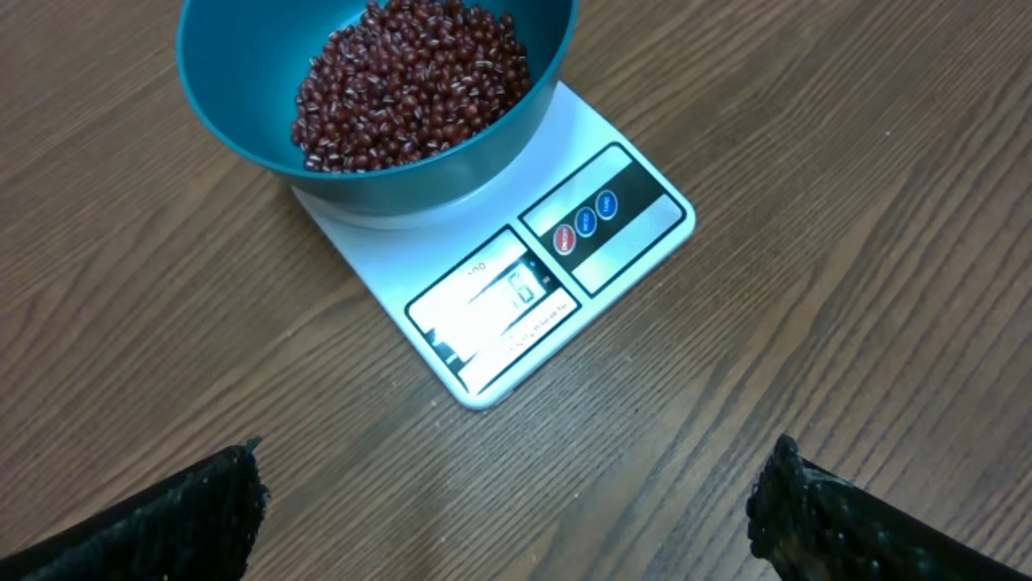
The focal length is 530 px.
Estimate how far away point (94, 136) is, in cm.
33.2
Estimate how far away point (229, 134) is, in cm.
20.3
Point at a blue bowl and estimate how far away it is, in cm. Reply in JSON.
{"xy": [249, 41], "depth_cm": 24.9}
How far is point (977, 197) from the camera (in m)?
0.271
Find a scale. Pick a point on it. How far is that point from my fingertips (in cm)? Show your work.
Where the fingertips would meet: pixel (513, 478), depth ≈ 9.5 cm
Scale: pixel (492, 271), depth ≈ 25.7 cm
Ahead = object depth - fingertip depth = 25.7 - 9.5 = 16.2 cm
Right of the fingertips ≈ -1.2 cm
Down from the fingertips ≈ -4.4 cm
Straight-line distance = √(ahead² + right² + down²) = √(16.2² + (-1.2)² + (-4.4)²) = 16.8 cm
